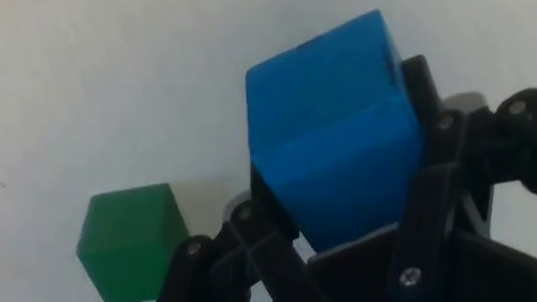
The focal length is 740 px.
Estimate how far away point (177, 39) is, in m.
0.386
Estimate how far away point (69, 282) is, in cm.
51.3
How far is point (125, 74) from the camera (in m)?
0.400
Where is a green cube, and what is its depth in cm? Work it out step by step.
Position in the image: (135, 226)
Edges: (123, 190), (142, 300)
Size in pixels = sqrt((142 - 123)**2 + (300 - 190)**2) = 112 px
Actual size ~ 6.7 cm
Depth = focal length * actual size / size in pixels = 740 * 6.7 / 112 = 44.3 cm
